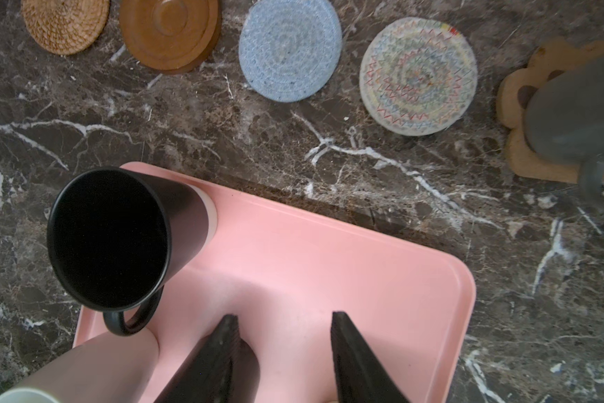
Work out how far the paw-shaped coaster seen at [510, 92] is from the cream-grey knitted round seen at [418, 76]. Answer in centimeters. 8.3 centimeters
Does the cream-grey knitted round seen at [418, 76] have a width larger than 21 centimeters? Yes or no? no
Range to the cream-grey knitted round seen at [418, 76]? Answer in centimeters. 22.4 centimeters
